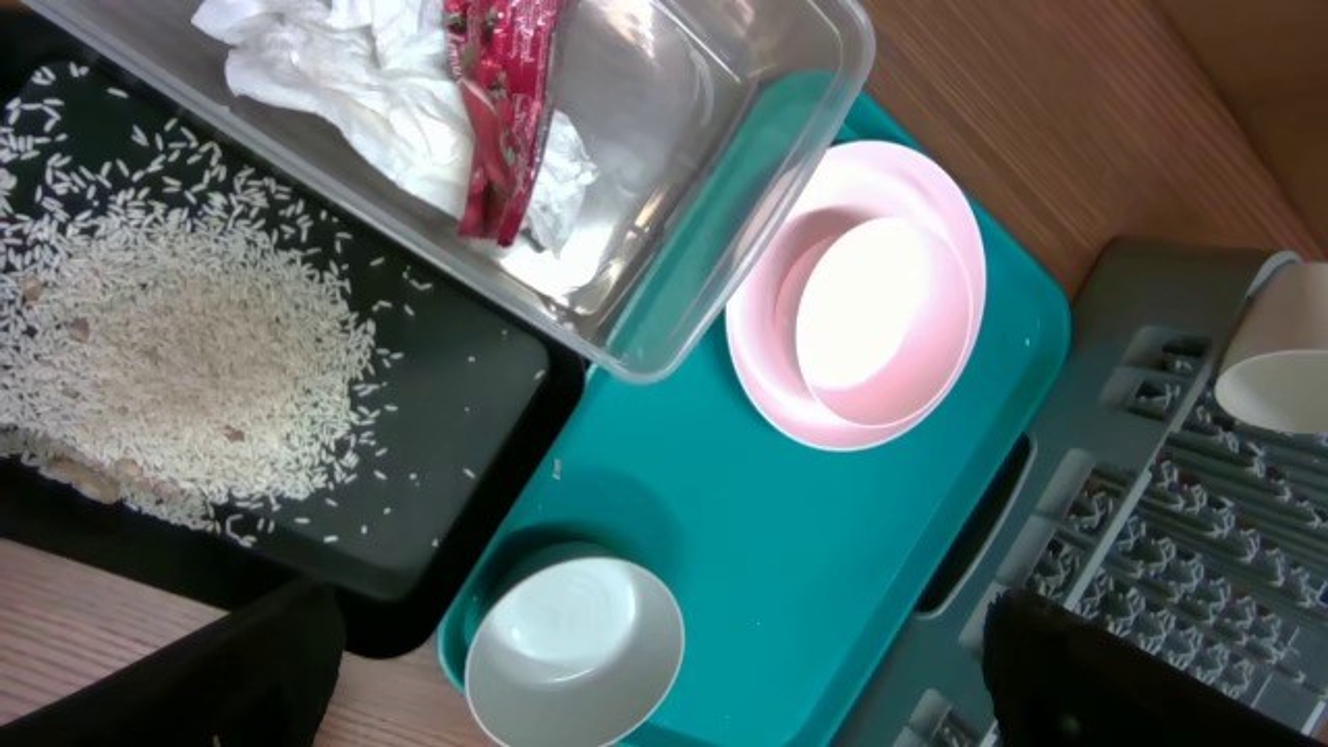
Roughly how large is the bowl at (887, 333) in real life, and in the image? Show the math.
Actual size ≈ 13.0 cm
Edges: (838, 416), (930, 233)
Size in the image = sqrt((930 - 838)^2 + (416 - 233)^2) = 205 px
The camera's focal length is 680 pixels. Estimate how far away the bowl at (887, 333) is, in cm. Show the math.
Depth = focal length * actual size / size in the image = 680 * 13.0 / 205 = 43.1 cm
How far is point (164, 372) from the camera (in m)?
0.307
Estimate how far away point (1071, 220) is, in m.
0.483
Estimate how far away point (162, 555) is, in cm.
32.0
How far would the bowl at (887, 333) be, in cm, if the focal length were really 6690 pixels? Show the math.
Depth = focal length * actual size / size in the image = 6690 * 13.0 / 205 = 424.2 cm
